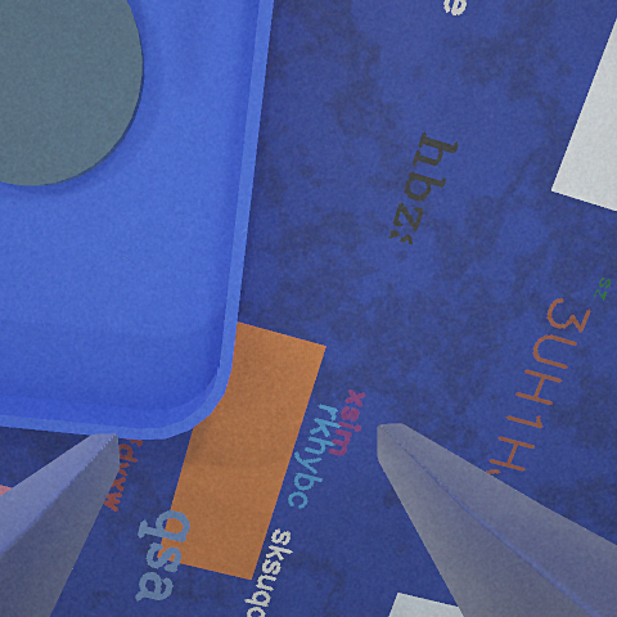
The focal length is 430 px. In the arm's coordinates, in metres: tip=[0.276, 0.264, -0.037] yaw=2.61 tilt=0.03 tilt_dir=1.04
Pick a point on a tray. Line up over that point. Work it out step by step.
Tray: at (55, 262)
Spot straight below the gripper: (246, 378)
Error right in the image ≈ -0.076 m
Error up in the image ≈ 0.052 m
Image right, in the arm's axes = (cos(yaw), sin(yaw)) = (cos(2.61), sin(2.61)) = (-0.862, 0.507)
Image up, in the arm's axes = (-sin(yaw), cos(yaw)) = (-0.507, -0.862)
Move = error right × image right + error up × image up = -0.076 × (-0.862, 0.507) + 0.052 × (-0.507, -0.862) = (0.039, -0.083) m
New position = tip + move = (0.276, 0.264) + (0.039, -0.083) = (0.315, 0.181) m
Length of the move = √(0.039² + (-0.083)²) = 0.092 m
Lined up already (within 0.02 m)? 0.092 ≥ 0.02, so no
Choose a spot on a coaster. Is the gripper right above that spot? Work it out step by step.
Coaster: at (21, 82)
Spot straight below the gripper: (246, 378)
Error right in the image ≈ -0.080 m
Error up in the image ≈ 0.118 m
Image right, in the arm's axes = (cos(yaw), sin(yaw)) = (cos(2.61), sin(2.61)) = (-0.862, 0.507)
Image up, in the arm's axes = (-sin(yaw), cos(yaw)) = (-0.507, -0.862)
Move = error right × image right + error up × image up = -0.080 × (-0.862, 0.507) + 0.118 × (-0.507, -0.862) = (0.009, -0.142) m
New position = tip + move = (0.276, 0.264) + (0.009, -0.142) = (0.285, 0.122) m
Length of the move = √(0.009² + (-0.142)²) = 0.142 m
Lined up (within 0.02 m)? 0.142 ≥ 0.02, so no
